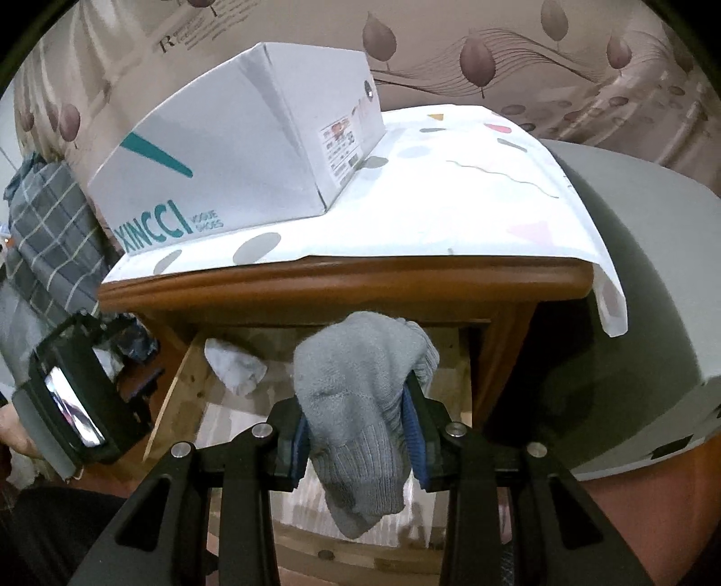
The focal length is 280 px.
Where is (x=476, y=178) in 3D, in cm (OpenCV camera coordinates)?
(7.4, -8.1, 15.2)

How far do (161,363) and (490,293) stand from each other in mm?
1083

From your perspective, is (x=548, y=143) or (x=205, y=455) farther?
(x=548, y=143)

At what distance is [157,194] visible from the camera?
16.8 cm

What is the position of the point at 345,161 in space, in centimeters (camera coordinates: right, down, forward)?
(-1.0, -10.5, 18.2)

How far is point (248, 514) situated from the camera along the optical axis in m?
0.045

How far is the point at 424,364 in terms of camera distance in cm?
12.0

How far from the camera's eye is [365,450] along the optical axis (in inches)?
3.69

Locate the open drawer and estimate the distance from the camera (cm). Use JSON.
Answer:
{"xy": [176, 388], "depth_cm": 30.1}

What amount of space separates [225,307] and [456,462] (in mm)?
153

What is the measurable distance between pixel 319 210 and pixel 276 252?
0.125ft

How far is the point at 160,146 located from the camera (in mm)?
131

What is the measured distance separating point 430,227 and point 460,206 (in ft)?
0.086

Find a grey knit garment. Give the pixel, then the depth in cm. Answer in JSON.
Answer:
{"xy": [361, 388], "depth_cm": 9.9}

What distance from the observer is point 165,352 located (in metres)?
0.856

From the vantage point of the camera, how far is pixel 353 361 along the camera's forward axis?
4.08 inches

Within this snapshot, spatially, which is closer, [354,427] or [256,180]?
[354,427]

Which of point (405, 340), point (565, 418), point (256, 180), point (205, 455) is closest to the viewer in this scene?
point (205, 455)

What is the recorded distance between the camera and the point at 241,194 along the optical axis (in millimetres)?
157
